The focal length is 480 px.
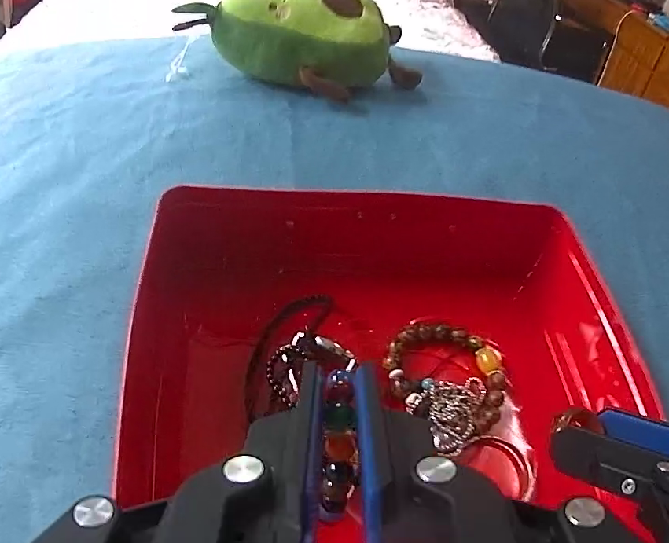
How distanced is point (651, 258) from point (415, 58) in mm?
369

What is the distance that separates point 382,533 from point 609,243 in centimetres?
39.4

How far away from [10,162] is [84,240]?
138 millimetres

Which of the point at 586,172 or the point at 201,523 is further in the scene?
the point at 586,172

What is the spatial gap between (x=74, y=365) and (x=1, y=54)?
19.91 inches

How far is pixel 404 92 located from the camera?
1.609 ft

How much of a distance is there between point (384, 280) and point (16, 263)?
250mm

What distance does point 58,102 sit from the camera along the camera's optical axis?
1.337ft

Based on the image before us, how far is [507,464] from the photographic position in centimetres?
23.9

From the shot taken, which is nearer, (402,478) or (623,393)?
(402,478)

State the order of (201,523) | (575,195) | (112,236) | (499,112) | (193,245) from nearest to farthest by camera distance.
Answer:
(201,523) → (193,245) → (112,236) → (575,195) → (499,112)

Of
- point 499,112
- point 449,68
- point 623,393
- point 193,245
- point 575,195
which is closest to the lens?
point 623,393

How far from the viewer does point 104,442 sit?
216 mm

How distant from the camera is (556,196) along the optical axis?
1.350 ft

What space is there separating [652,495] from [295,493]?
0.105 m

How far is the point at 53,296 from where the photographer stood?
0.266m

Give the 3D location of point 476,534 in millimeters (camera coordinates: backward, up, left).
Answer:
(-62, -39, -21)

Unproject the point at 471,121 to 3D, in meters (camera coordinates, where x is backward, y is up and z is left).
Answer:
(-0.473, 0.156, -0.142)

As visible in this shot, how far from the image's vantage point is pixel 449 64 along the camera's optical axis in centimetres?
56.6

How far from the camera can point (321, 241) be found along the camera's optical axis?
0.953 ft

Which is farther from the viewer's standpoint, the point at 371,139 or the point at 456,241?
the point at 371,139

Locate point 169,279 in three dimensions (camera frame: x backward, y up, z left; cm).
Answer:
(-25.8, -0.5, 9.1)

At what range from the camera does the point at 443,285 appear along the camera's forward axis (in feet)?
1.054
